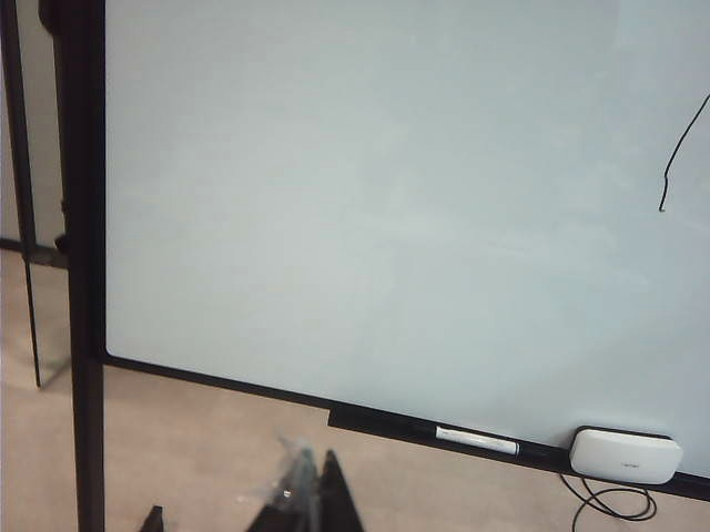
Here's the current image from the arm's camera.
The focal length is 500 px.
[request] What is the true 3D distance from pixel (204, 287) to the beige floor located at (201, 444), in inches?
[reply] Approximately 38.9 inches.
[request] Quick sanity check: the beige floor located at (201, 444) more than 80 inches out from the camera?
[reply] Nope.
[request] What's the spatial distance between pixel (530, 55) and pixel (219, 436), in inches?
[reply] Approximately 52.4 inches.
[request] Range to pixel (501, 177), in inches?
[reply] Approximately 20.7 inches.
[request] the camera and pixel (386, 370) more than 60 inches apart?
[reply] Nope.
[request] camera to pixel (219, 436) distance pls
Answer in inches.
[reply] Approximately 57.5 inches.
